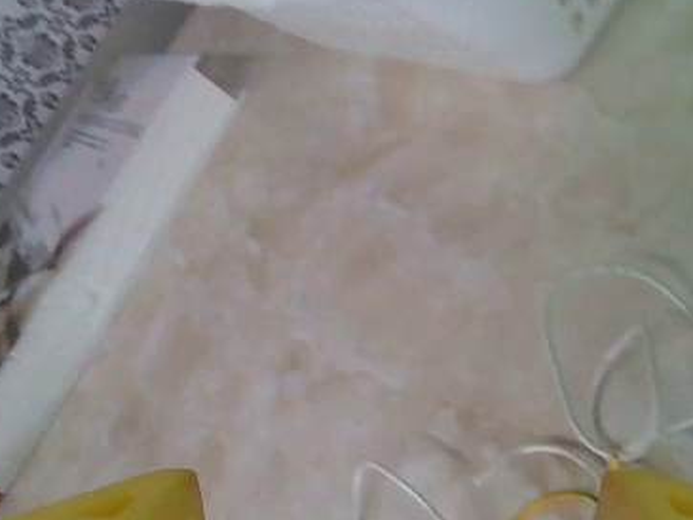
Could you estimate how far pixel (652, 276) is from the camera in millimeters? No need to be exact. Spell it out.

two hundred eight millimetres

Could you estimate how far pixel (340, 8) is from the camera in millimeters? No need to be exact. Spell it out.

two hundred fifty-two millimetres

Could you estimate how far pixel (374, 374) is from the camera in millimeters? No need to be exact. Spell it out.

two hundred seventy millimetres

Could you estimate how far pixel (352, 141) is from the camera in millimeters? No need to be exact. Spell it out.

three hundred fifty-two millimetres

